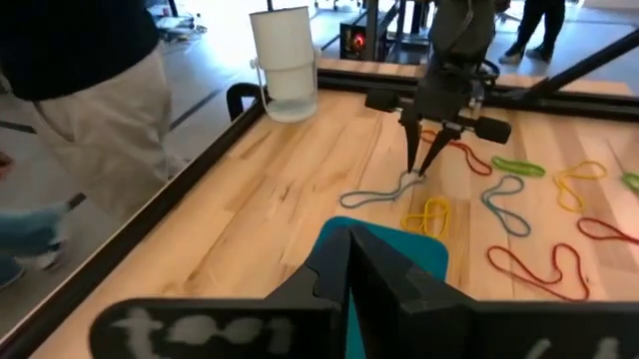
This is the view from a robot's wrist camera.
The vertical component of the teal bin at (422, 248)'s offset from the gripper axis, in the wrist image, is 12.1cm down.
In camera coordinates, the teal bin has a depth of 33.1cm.
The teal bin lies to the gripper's right.
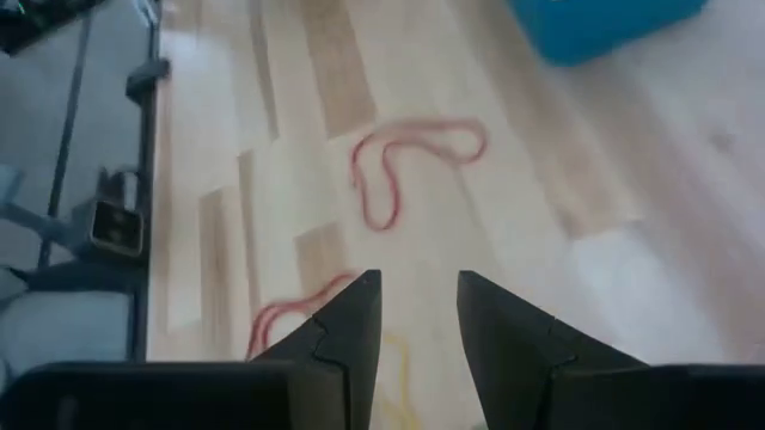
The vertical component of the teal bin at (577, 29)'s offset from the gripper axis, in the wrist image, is 8.2cm up.
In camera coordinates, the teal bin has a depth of 24.5cm.
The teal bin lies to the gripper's right.
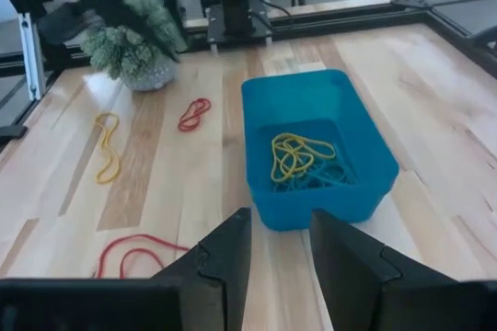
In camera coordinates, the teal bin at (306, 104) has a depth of 39.0cm.
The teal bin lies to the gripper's right.
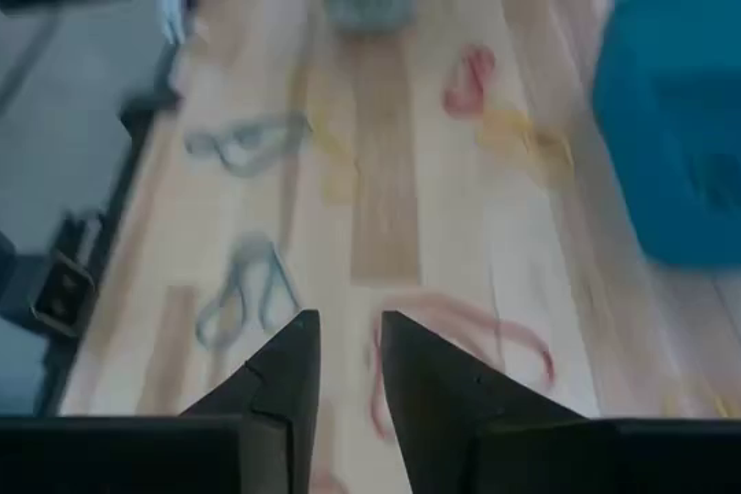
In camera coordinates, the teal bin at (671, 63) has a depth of 29.8cm.
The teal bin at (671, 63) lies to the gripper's right.
